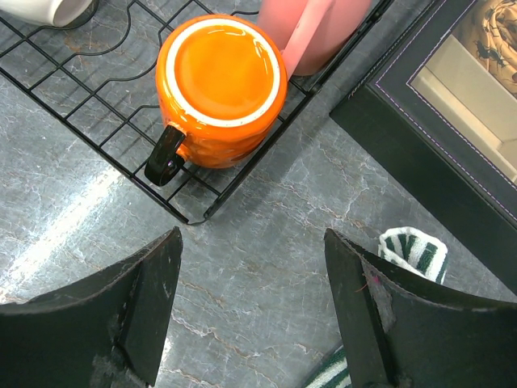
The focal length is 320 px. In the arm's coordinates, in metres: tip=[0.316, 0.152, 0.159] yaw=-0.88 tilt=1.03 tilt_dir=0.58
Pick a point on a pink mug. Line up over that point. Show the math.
Pink mug: pixel (309, 30)
Going straight down, the gripper lands at: (227, 241)
Offset right in the picture ≈ 0.046 m
Offset up in the picture ≈ 0.141 m
Picture right, in the arm's axes = (cos(yaw), sin(yaw)) = (cos(-0.88), sin(-0.88)) = (0.637, -0.771)
Picture up, in the arm's axes = (-sin(yaw), cos(yaw)) = (0.771, 0.637)
Move = offset right × picture right + offset up × picture up = 0.046 × (0.637, -0.771) + 0.141 × (0.771, 0.637) = (0.138, 0.054) m
Goal = tip + move = (0.316, 0.152) + (0.138, 0.054) = (0.454, 0.206) m
Distance to move = √(0.138² + 0.054²) = 0.148 m
Lined up before moving (within 0.02 m)? 0.148 ≥ 0.02, so no
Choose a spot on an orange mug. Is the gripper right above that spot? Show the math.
Orange mug: pixel (221, 74)
Going straight down, the gripper lands at: (227, 241)
Offset right in the picture ≈ -0.013 m
Offset up in the picture ≈ 0.102 m
Picture right, in the arm's axes = (cos(yaw), sin(yaw)) = (cos(-0.88), sin(-0.88)) = (0.637, -0.771)
Picture up, in the arm's axes = (-sin(yaw), cos(yaw)) = (0.771, 0.637)
Move = offset right × picture right + offset up × picture up = -0.013 × (0.637, -0.771) + 0.102 × (0.771, 0.637) = (0.070, 0.075) m
Goal = tip + move = (0.316, 0.152) + (0.070, 0.075) = (0.386, 0.227) m
Distance to move = √(0.070² + 0.075²) = 0.103 m
Lined up (within 0.02 m)? 0.103 ≥ 0.02, so no
